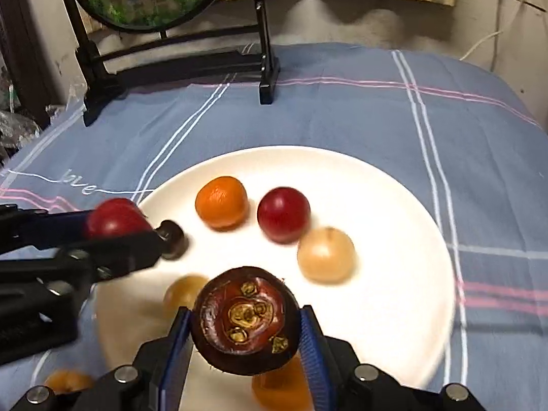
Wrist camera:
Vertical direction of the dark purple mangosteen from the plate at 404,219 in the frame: down
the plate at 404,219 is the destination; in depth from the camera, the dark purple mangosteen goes farther
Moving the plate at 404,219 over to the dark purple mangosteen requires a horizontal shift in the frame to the left.
